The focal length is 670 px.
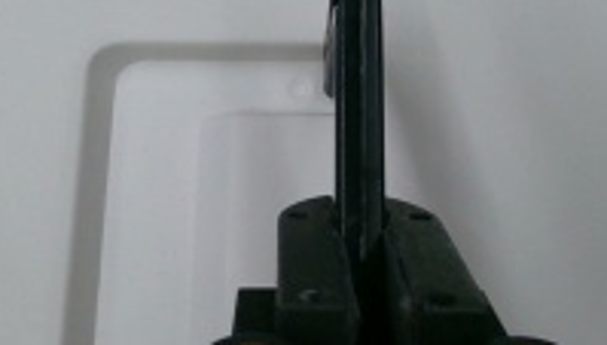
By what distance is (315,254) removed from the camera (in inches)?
3.52

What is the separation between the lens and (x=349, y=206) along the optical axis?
9.9 centimetres

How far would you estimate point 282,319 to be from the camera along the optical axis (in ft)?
0.249

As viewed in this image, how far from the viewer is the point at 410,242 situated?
0.301ft

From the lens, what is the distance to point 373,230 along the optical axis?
0.097 meters

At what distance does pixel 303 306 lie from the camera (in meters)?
0.076
